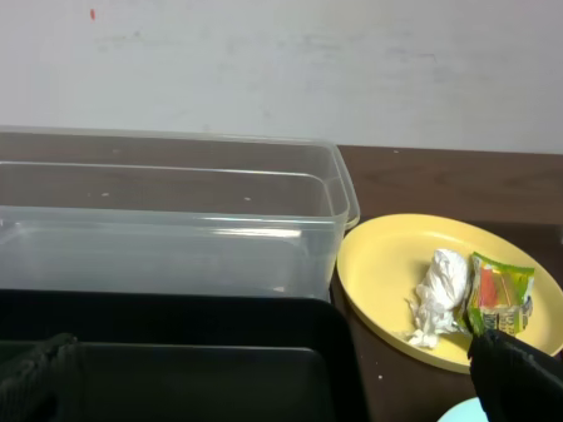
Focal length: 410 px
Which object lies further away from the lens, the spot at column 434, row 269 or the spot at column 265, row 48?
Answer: The spot at column 265, row 48, by depth.
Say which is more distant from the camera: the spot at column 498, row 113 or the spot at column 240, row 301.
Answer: The spot at column 498, row 113 is more distant.
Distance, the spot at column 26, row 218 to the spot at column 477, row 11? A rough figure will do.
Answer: roughly 0.57 m
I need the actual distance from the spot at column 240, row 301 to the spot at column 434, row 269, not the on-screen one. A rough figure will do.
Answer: roughly 0.16 m
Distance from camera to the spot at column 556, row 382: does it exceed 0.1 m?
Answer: No
